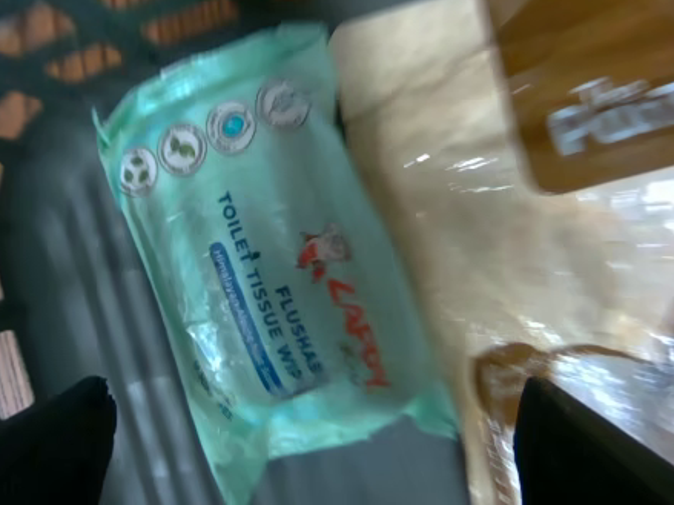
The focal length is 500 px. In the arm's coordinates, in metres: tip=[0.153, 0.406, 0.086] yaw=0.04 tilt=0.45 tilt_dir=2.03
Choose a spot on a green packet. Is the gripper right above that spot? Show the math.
Green packet: pixel (304, 358)
Spot straight below the gripper: (318, 352)
Offset right in the image ~ -0.004 m
Offset up in the image ~ -0.002 m
Image right, in the arm's axes = (cos(yaw), sin(yaw)) = (cos(0.04), sin(0.04)) = (0.999, 0.040)
Image up, in the arm's axes = (-sin(yaw), cos(yaw)) = (-0.040, 0.999)
Move = offset right * image right + offset up * image up = -0.004 * (0.999, 0.040) + (-0.002) * (-0.040, 0.999) = (-0.004, -0.002) m
Goal = tip + move = (0.153, 0.406) + (-0.004, -0.002) = (0.149, 0.404) m
Distance to move = sqrt((-0.004)**2 + (-0.002)**2) = 0.004 m
Lined up (within 0.02 m)? 0.004 < 0.02, so yes
